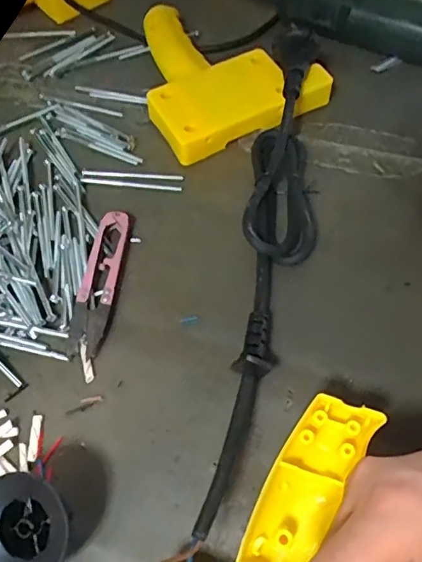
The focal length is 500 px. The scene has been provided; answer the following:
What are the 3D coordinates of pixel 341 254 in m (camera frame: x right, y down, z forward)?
(0.083, -0.017, 0.321)

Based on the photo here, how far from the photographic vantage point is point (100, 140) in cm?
37.7

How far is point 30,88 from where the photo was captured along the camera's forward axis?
41.5cm

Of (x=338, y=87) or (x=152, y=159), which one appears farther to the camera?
(x=338, y=87)

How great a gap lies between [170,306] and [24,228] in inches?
4.34

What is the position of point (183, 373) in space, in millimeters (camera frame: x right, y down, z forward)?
(-15, 52, 279)

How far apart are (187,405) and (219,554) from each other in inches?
2.90

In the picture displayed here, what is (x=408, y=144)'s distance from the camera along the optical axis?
0.36 metres

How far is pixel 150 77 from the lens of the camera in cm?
41.4

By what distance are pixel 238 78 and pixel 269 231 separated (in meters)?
0.13

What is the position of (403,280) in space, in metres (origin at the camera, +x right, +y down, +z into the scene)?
(0.117, 0.000, 0.305)

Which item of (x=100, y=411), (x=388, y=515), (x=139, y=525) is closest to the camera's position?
(x=388, y=515)

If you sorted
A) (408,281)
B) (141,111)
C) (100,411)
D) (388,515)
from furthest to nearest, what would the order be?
(141,111) > (408,281) > (100,411) > (388,515)

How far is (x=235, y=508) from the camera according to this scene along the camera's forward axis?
0.24 meters

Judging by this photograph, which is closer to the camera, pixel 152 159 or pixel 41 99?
pixel 152 159

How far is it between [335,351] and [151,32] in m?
0.30

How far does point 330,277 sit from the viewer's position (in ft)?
1.02

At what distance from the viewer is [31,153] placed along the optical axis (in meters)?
0.37

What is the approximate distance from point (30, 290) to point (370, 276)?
0.682ft

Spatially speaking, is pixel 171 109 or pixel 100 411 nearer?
pixel 100 411

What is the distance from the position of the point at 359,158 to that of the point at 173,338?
0.18 m

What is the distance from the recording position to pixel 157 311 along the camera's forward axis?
301 millimetres

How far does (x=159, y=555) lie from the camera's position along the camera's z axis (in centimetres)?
23.0
